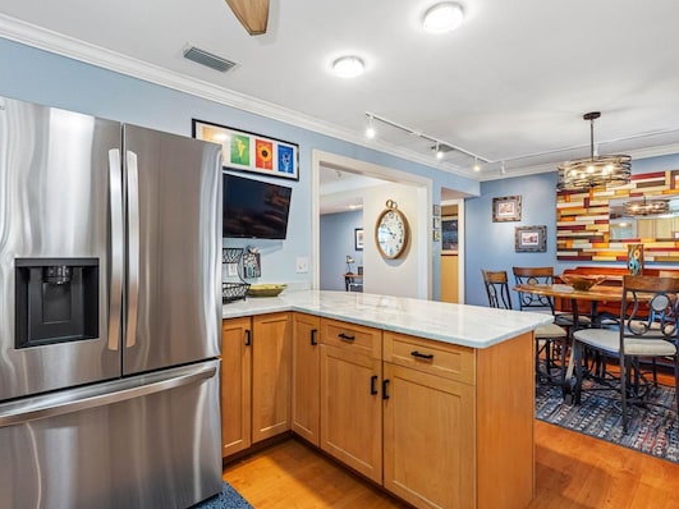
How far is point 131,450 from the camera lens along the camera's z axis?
1.59 metres

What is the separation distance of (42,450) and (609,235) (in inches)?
218

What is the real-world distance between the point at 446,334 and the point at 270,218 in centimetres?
176

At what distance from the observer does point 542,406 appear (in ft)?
10.2

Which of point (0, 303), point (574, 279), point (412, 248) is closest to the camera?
point (0, 303)

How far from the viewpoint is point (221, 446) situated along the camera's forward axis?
1.92 metres

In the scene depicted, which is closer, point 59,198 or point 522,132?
point 59,198

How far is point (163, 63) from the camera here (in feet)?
7.54

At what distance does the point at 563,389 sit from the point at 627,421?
48cm

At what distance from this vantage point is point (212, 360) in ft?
6.12

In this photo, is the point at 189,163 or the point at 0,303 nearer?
the point at 0,303

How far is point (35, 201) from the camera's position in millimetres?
1347

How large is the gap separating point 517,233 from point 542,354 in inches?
65.8

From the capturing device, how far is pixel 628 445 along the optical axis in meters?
2.49

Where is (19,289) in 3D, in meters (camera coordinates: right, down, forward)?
(-1.21, 0.13, 1.34)

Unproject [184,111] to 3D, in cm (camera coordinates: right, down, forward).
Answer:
(-110, -101, 253)

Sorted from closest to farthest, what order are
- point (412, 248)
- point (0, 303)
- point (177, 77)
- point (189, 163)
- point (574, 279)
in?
point (0, 303) < point (189, 163) < point (177, 77) < point (574, 279) < point (412, 248)

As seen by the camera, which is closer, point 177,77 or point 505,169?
point 177,77

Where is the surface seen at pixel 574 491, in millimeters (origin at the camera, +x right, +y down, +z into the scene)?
(1235, 1248, 2007)

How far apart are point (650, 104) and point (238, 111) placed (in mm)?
3297

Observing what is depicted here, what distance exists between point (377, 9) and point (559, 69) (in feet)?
4.63

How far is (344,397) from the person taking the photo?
2042 mm

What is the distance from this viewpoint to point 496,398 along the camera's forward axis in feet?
5.20
